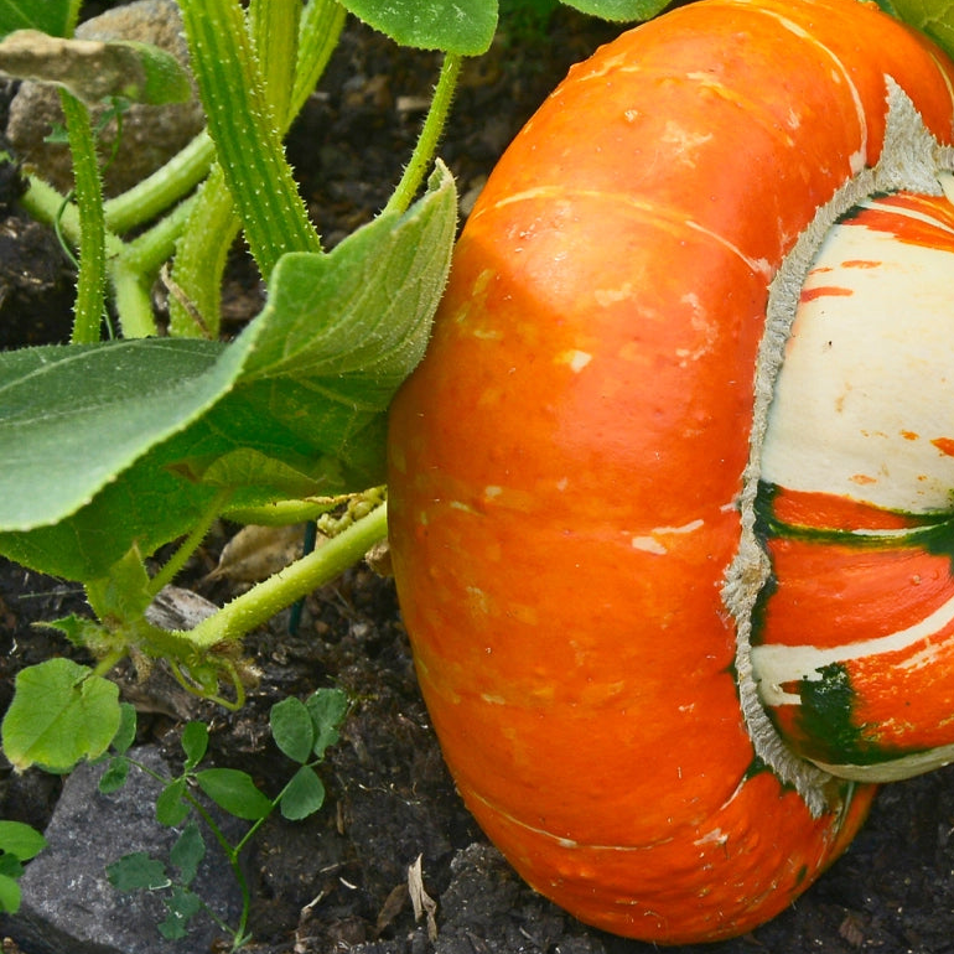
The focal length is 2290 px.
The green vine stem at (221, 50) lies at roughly 54.5 cm from the camera.
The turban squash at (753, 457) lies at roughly 54.8 cm from the camera.
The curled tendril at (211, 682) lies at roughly 61.1 cm from the camera.
